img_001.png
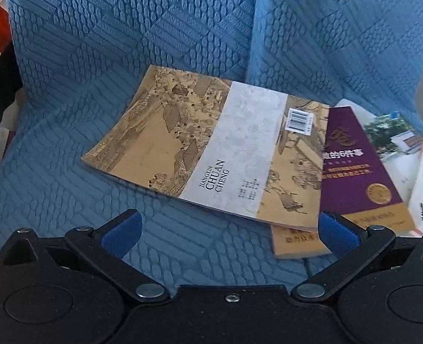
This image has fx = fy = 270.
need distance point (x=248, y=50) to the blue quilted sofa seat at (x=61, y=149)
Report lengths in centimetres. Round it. That's roughly 27 cm.
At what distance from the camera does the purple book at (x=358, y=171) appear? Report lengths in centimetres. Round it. 29 cm or so.
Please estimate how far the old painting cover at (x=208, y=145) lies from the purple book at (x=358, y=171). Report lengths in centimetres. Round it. About 18 cm, straight-line.
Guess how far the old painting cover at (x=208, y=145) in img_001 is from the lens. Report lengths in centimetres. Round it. Roughly 31 cm.
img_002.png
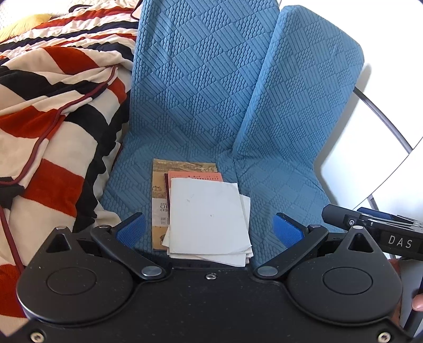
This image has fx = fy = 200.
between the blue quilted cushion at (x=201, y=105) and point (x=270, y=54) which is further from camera The blue quilted cushion at (x=201, y=105) is deeper.
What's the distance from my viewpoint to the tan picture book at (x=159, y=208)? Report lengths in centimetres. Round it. Somewhere near 45 cm.
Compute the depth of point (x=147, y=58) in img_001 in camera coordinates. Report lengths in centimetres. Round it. Approximately 34 cm.
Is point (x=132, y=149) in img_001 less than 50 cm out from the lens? Yes
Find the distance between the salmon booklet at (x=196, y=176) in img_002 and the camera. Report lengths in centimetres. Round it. 52 cm or so.
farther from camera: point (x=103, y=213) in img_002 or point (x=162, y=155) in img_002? I'd go with point (x=162, y=155) in img_002.
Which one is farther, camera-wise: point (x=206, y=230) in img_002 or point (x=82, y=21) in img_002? Point (x=82, y=21) in img_002.
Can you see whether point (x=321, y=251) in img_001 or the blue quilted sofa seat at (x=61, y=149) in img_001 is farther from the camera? Farther: the blue quilted sofa seat at (x=61, y=149) in img_001
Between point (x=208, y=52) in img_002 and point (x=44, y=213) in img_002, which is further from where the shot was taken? Point (x=208, y=52) in img_002 sits farther back.
